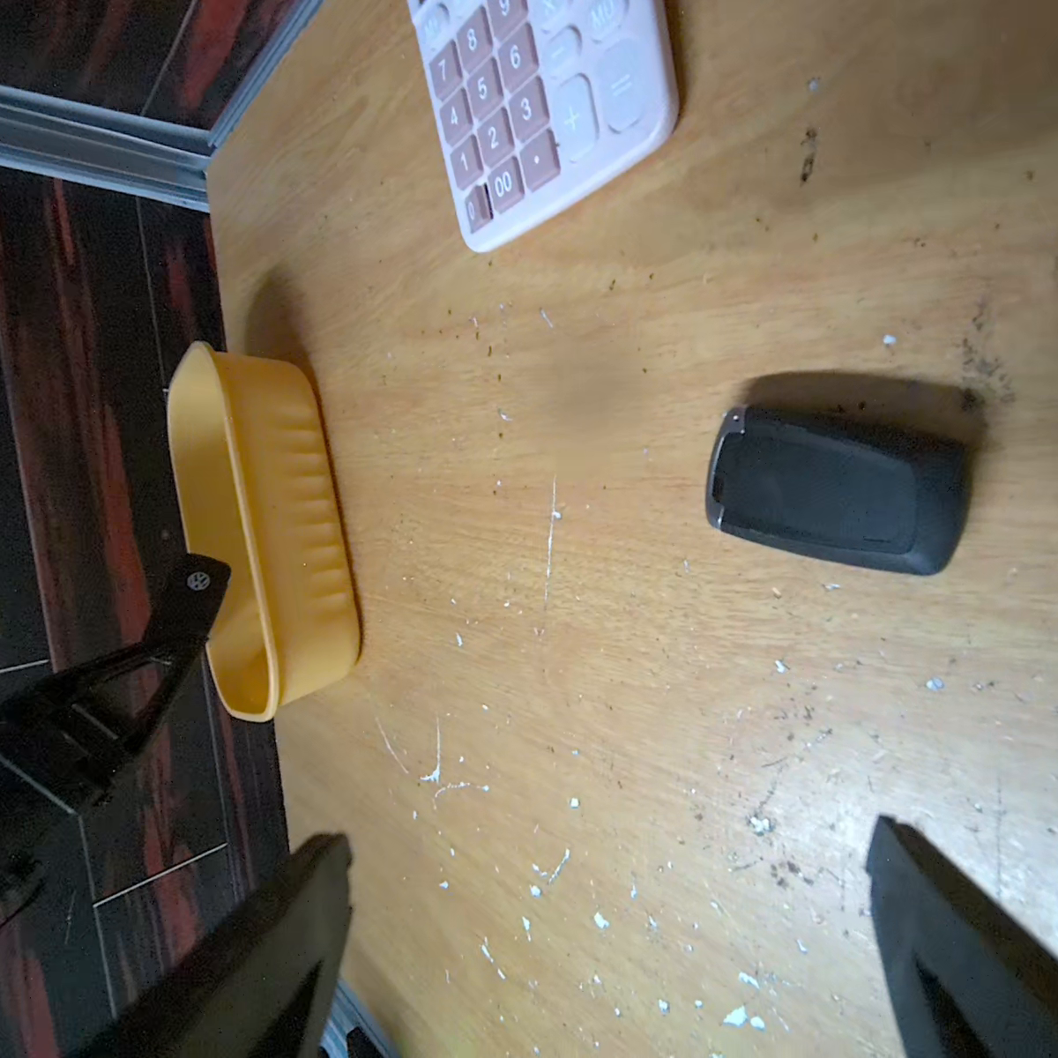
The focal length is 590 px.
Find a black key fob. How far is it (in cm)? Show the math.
Position in the image: (835, 490)
Edge pixels: (709, 470), (965, 511)
Apparent size = sqrt((965 - 709)^2 + (511 - 470)^2) = 259 px
Actual size: about 7.2 cm
Depth = focal length * actual size / apparent size = 590 * 7.2 / 259 = 16.4 cm
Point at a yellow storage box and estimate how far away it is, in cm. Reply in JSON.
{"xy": [253, 472], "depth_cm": 37.6}
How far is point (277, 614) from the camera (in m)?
0.373
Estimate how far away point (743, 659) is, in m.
0.209
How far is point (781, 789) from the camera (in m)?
0.205
